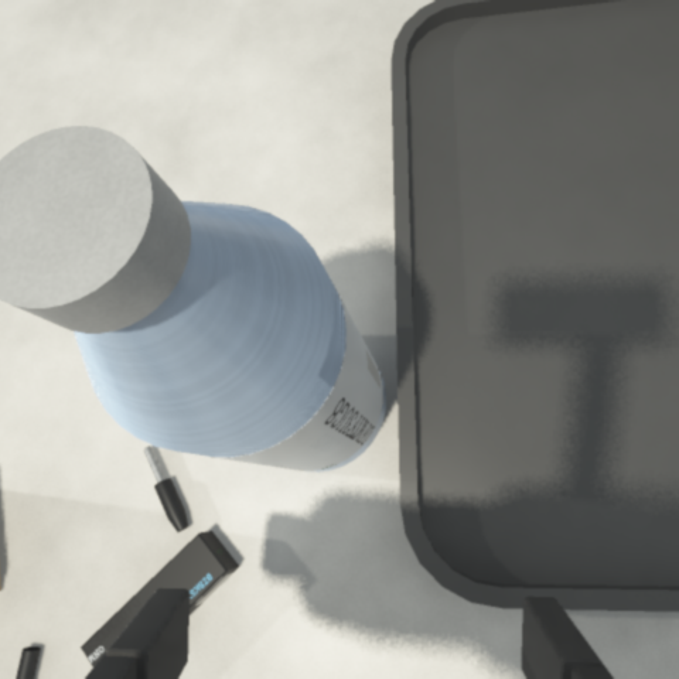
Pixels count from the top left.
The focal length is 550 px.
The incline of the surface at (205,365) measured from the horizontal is 62 degrees.
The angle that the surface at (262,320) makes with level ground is 62 degrees.
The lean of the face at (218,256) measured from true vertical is 27 degrees.
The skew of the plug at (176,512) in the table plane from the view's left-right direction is 61 degrees.
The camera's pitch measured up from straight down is 19 degrees.
